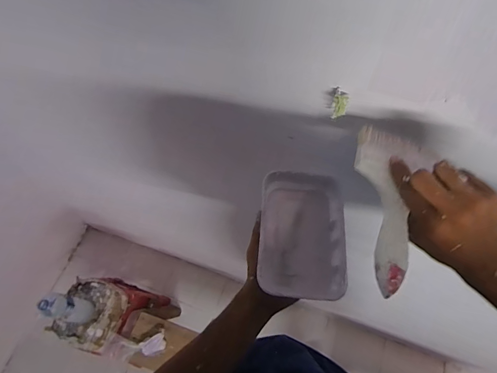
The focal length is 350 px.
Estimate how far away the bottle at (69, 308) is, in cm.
126.2
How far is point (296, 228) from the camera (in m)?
0.470
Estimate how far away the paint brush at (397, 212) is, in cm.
33.6
